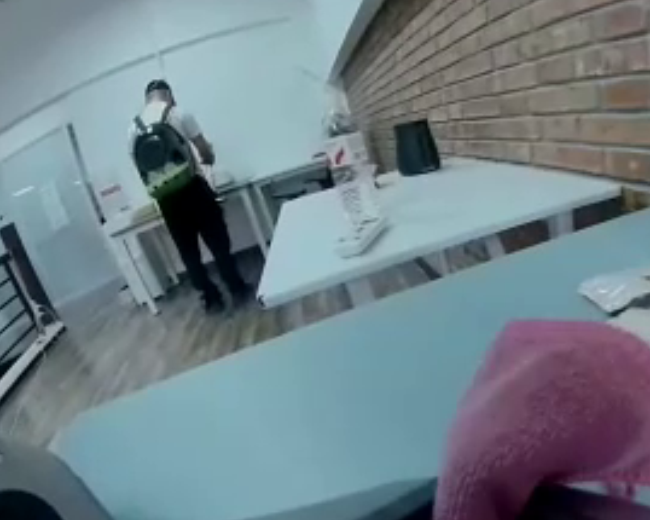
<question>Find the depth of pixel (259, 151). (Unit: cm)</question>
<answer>approximately 345.4cm</answer>
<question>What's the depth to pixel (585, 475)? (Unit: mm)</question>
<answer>approximately 68mm</answer>
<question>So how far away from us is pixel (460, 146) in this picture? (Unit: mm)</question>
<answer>approximately 1134mm</answer>
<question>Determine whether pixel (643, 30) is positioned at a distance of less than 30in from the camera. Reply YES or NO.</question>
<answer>YES</answer>
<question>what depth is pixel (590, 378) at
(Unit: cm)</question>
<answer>approximately 7.1cm</answer>
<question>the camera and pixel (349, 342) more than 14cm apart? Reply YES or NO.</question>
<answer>YES</answer>
